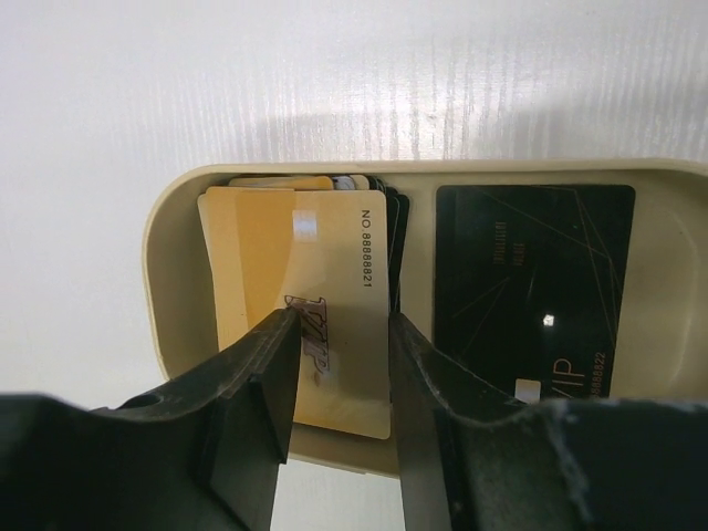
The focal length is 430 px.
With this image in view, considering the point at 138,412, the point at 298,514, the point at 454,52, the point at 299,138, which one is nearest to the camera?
the point at 138,412

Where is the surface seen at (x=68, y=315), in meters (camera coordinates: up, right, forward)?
(-0.030, -0.167, 0.250)

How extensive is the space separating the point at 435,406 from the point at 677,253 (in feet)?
0.367

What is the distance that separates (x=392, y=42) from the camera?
0.494ft

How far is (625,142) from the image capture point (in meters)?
0.133

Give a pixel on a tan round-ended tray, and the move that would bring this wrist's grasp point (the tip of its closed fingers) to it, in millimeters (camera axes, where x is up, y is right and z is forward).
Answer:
[166, 288], offset (8, -64, 8)

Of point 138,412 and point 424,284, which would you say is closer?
point 138,412

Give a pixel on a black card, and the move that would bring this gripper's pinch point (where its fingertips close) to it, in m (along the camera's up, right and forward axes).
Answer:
(532, 277), offset (0.012, 0.065, -0.003)

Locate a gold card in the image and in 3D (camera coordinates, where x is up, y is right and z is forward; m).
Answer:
(266,266), at (0.000, -0.031, 0.151)

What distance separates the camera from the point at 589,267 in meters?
0.139

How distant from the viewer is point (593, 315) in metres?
0.141

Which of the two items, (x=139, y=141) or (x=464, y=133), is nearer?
(x=464, y=133)

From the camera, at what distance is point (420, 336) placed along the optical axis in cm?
11.5

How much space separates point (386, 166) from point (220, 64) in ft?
0.297

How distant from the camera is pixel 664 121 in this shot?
129mm

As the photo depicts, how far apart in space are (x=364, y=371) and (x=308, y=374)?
22 millimetres

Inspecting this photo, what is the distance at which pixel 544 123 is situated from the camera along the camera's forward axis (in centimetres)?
14.0

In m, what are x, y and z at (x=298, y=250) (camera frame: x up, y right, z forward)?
(0.005, -0.019, 0.146)

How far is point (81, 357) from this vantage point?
0.256 m
